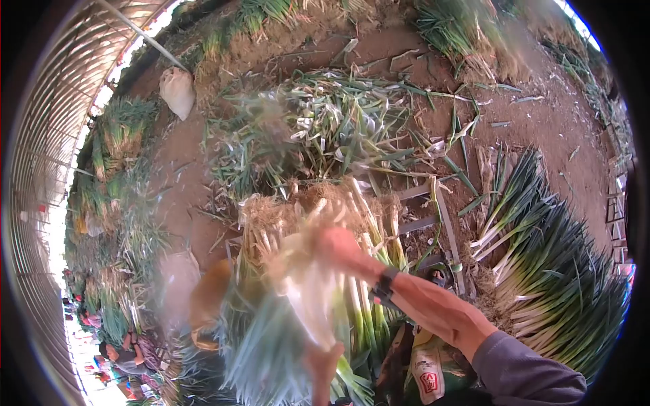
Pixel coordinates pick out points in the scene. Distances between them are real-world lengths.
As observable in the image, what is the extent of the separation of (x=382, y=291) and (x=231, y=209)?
1371mm

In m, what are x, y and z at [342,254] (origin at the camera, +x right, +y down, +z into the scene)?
(0.030, 0.076, 0.368)

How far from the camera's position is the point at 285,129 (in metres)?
1.17

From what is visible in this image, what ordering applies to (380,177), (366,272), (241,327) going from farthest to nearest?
(380,177) → (241,327) → (366,272)

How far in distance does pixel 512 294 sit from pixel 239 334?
1285mm

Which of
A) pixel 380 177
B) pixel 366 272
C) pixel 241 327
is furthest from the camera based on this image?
pixel 380 177

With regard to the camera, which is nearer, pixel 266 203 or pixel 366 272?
pixel 366 272

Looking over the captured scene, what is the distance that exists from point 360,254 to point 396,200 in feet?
1.87

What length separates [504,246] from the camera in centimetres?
84.4

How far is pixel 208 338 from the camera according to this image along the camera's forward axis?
3.217 ft

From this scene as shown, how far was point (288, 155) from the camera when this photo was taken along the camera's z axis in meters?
1.24

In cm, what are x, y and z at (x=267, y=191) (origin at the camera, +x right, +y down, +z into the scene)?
(-37.4, -13.2, 132.1)

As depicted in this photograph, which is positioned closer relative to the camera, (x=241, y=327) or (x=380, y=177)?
(x=241, y=327)

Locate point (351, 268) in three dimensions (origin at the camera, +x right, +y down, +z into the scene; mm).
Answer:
(45, 98, 347)

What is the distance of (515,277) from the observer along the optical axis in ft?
2.31

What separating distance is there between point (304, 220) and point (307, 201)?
0.13m

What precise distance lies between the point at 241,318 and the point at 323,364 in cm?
46.7

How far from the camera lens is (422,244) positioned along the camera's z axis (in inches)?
42.00

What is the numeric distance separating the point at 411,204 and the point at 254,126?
43.53 inches

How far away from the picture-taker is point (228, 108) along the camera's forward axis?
1676 mm

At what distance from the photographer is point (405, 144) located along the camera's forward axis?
1172 mm

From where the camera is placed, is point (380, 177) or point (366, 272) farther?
point (380, 177)

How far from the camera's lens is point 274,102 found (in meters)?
1.22
